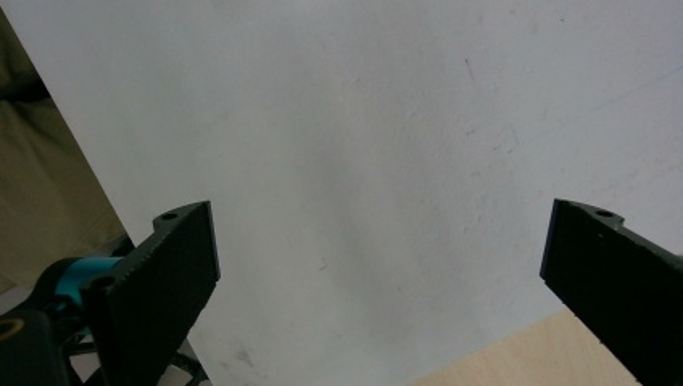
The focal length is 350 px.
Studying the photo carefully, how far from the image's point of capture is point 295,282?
225mm

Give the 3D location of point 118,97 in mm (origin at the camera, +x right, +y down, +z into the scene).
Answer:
(-132, -56, 206)

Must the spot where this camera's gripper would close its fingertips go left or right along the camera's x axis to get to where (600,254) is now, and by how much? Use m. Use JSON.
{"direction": "right", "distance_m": 0.049}

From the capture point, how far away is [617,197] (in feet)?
0.783

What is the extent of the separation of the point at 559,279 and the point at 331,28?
0.183 metres

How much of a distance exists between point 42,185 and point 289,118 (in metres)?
0.262

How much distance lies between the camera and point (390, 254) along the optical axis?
9.01 inches

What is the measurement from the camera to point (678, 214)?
0.244m

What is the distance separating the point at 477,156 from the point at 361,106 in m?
0.082

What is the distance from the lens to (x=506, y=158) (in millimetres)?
229

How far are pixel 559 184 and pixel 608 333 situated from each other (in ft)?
0.606

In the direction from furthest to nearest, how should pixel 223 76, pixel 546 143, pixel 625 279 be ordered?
pixel 546 143 → pixel 223 76 → pixel 625 279

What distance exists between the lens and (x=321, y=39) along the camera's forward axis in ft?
0.695

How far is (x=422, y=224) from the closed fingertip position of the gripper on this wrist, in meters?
0.125

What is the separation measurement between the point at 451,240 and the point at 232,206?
143mm

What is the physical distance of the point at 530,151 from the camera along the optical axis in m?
0.230

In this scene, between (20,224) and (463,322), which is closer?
(463,322)

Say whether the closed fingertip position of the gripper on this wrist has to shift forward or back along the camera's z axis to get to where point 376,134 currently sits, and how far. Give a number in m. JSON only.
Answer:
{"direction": "forward", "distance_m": 0.108}

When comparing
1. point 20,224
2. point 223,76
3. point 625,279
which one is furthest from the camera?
point 20,224

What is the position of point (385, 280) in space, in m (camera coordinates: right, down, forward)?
(0.029, 0.058, 0.230)

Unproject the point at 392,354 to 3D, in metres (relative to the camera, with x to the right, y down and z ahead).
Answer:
(0.035, 0.110, 0.236)

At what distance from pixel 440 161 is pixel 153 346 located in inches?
7.60

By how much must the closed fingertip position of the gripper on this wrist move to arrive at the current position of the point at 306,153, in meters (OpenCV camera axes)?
(-0.030, -0.031, 0.106)

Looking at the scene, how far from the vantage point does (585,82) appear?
9.01 inches

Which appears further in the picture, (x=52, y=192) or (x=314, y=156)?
(x=52, y=192)

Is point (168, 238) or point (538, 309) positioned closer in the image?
point (168, 238)

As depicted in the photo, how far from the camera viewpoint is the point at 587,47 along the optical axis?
0.227 meters
